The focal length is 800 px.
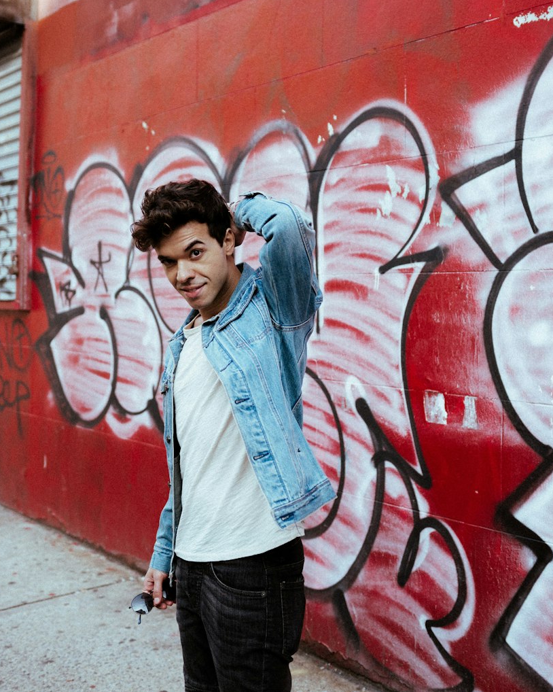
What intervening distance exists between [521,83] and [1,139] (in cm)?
444

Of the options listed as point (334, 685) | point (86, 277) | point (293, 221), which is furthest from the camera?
point (86, 277)

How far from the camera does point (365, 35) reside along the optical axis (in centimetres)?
326

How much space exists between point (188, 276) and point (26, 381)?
415 centimetres

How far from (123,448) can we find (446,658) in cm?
242

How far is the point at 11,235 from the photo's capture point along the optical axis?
583 centimetres

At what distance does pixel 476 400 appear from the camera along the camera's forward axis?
2901mm

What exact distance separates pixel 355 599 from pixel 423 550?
0.46 metres

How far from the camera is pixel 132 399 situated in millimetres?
4751

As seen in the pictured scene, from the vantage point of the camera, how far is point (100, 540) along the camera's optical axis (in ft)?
16.4

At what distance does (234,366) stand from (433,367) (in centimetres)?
131

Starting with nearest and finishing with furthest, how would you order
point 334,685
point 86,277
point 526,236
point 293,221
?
point 293,221
point 526,236
point 334,685
point 86,277

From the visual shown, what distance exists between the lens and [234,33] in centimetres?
394

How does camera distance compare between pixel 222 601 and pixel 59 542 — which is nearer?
pixel 222 601

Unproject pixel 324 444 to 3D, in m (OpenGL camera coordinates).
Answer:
(0.21, -0.43, -3.52)

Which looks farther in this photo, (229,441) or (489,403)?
(489,403)

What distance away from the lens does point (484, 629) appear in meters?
2.89

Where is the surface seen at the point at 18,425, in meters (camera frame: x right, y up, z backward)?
(-1.89, -0.58, -5.89)

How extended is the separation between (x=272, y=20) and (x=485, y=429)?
7.04ft

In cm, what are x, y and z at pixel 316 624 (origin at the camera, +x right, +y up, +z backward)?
(18, -123, -357)

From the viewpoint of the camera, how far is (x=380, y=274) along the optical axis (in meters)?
3.25

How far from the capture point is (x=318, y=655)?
3567mm

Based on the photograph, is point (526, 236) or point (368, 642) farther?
point (368, 642)
